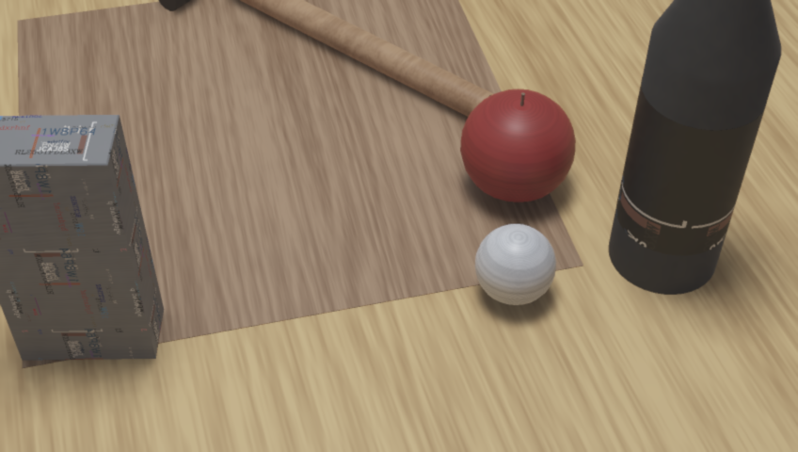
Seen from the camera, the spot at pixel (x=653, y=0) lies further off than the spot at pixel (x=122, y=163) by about 36.8 centimetres.
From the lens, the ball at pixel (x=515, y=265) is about 73.2 centimetres away.
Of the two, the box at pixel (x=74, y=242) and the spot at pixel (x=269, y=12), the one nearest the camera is the box at pixel (x=74, y=242).
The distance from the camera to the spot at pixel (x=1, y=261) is 66.7 centimetres.
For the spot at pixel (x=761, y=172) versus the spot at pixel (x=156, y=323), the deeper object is the spot at pixel (x=761, y=172).
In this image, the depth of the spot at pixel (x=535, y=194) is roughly 80.6 centimetres.
